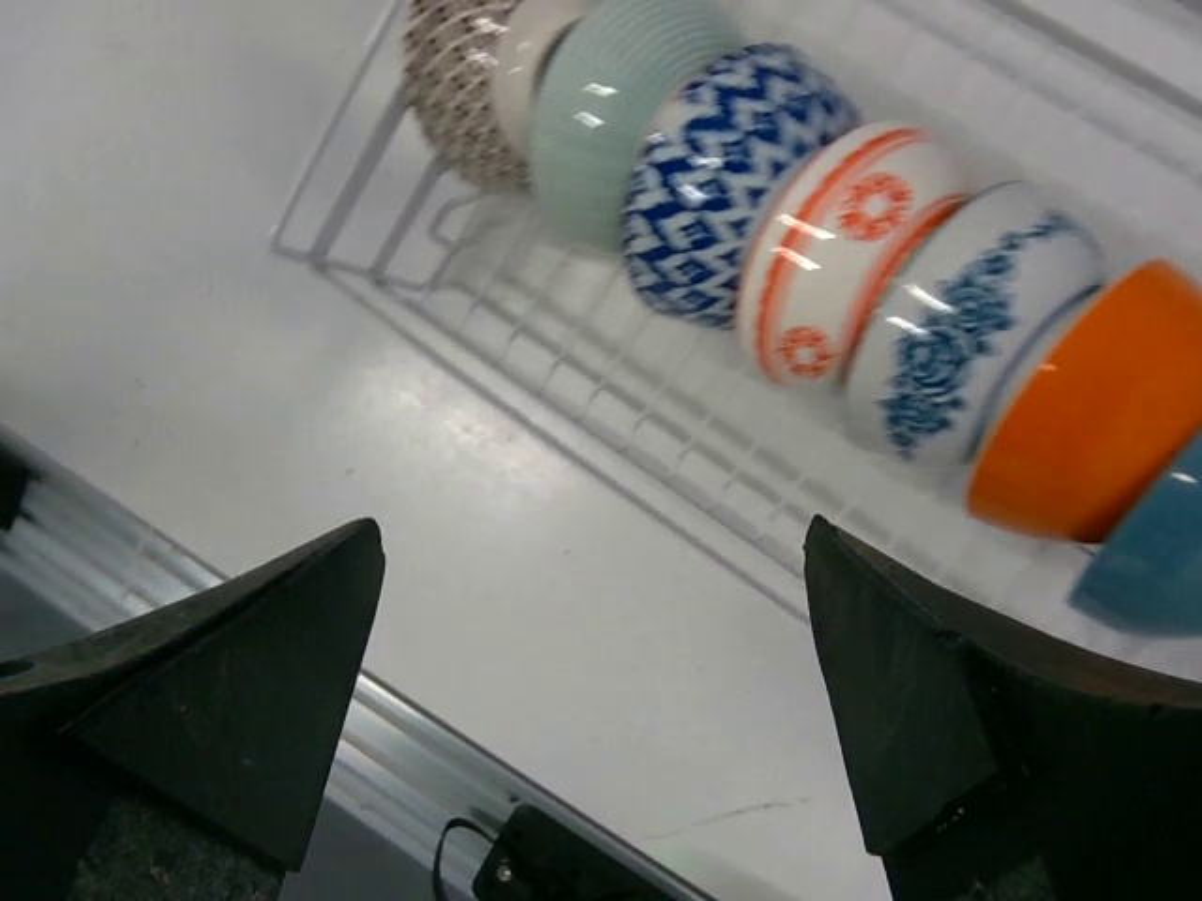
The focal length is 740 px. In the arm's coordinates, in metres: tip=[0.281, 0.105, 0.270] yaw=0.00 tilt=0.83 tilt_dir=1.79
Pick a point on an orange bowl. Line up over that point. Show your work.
Orange bowl: at (1109, 408)
Where the gripper would land: (725, 446)
Offset right in the picture ≈ 0.139 m
Offset up in the picture ≈ 0.024 m
Picture right, in the arm's axes = (cos(yaw), sin(yaw)) = (cos(0.00), sin(0.00)) = (1.000, 0.000)
Picture up, in the arm's axes = (-sin(yaw), cos(yaw)) = (0.000, 1.000)
Move = offset right * picture right + offset up * picture up = 0.139 * (1.000, 0.000) + 0.024 * (0.000, 1.000) = (0.139, 0.024) m
Goal = tip + move = (0.281, 0.105) + (0.139, 0.024) = (0.420, 0.129) m
Length of the move = sqrt(0.139^2 + 0.024^2) = 0.141 m
Already lined up (within 0.02 m)? 0.141 >= 0.02, so no
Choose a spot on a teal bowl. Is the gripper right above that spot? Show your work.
Teal bowl: at (631, 51)
Where the gripper would land: (725, 446)
Offset right in the picture ≈ -0.021 m
Offset up in the picture ≈ 0.154 m
Picture right, in the arm's axes = (cos(yaw), sin(yaw)) = (cos(0.00), sin(0.00)) = (1.000, 0.000)
Picture up, in the arm's axes = (-sin(yaw), cos(yaw)) = (0.000, 1.000)
Move = offset right * picture right + offset up * picture up = -0.021 * (1.000, 0.000) + 0.154 * (0.000, 1.000) = (-0.021, 0.154) m
Goal = tip + move = (0.281, 0.105) + (-0.021, 0.154) = (0.260, 0.259) m
Length of the move = sqrt((-0.021)^2 + 0.154^2) = 0.155 m
Lined up (within 0.02 m)? 0.155 >= 0.02, so no
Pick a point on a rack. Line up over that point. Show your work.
Rack: at (652, 402)
Where the gripper would land: (725, 446)
Offset right in the picture ≈ -0.040 m
Offset up in the picture ≈ 0.024 m
Picture right, in the arm's axes = (cos(yaw), sin(yaw)) = (cos(0.00), sin(0.00)) = (1.000, 0.000)
Picture up, in the arm's axes = (-sin(yaw), cos(yaw)) = (0.000, 1.000)
Move = offset right * picture right + offset up * picture up = -0.040 * (1.000, 0.000) + 0.024 * (0.000, 1.000) = (-0.040, 0.024) m
Goal = tip + move = (0.281, 0.105) + (-0.040, 0.024) = (0.241, 0.129) m
Length of the move = sqrt((-0.040)^2 + 0.024^2) = 0.047 m
Already lined up (within 0.02 m)? 0.047 >= 0.02, so no
